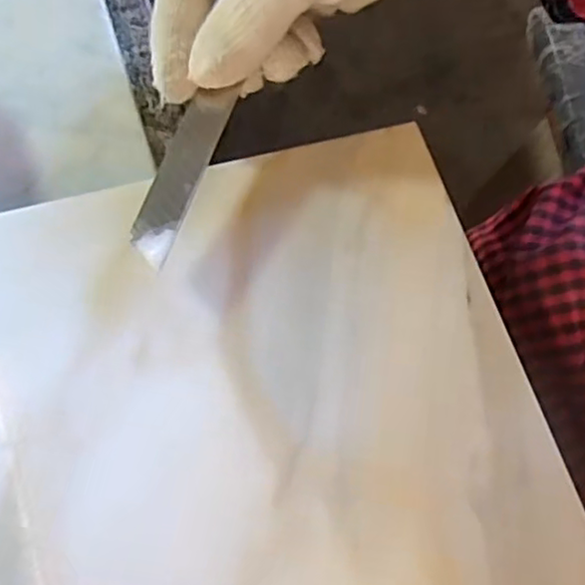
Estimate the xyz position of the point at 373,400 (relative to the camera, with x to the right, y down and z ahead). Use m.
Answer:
(0.032, 0.043, 0.265)

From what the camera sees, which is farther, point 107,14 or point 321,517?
point 107,14

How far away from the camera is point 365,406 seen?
0.866 ft

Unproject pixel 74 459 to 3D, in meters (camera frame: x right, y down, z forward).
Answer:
(-0.078, 0.060, 0.246)

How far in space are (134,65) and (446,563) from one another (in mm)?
257

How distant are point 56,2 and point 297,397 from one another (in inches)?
8.58

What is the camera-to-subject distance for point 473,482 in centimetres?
26.4

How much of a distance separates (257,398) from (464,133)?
1.123 meters

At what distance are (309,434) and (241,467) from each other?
2.9 cm

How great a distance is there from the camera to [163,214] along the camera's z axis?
0.262 m

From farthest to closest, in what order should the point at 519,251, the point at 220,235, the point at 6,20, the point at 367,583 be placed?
the point at 519,251, the point at 6,20, the point at 220,235, the point at 367,583

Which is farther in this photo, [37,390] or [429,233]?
[429,233]

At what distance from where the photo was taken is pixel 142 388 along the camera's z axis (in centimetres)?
25.7

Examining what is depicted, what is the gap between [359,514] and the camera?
0.832 ft

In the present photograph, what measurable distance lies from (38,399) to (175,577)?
0.266 feet

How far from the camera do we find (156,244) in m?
0.257

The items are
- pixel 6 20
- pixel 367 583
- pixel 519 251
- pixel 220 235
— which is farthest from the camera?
pixel 519 251

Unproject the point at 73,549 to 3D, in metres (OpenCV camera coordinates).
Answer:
(-0.074, 0.088, 0.235)

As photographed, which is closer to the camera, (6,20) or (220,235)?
(220,235)

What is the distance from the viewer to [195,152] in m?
0.269

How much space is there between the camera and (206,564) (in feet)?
0.790

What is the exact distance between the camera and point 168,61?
0.875 ft

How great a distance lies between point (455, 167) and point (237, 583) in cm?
113.0
